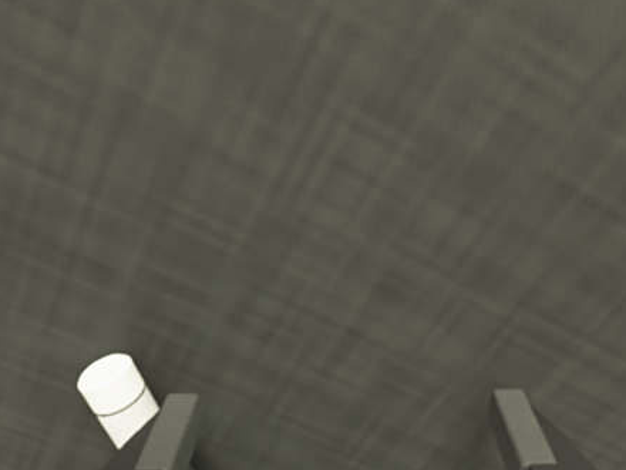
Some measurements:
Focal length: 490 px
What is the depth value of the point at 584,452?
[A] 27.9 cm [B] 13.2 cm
[B]

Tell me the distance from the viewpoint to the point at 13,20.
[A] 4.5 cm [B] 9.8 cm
[B]

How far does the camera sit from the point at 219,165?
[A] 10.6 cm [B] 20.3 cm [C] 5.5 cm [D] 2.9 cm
[A]

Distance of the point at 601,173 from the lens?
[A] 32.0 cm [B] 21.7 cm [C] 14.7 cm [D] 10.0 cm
[D]

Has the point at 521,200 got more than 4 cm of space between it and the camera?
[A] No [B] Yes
[B]

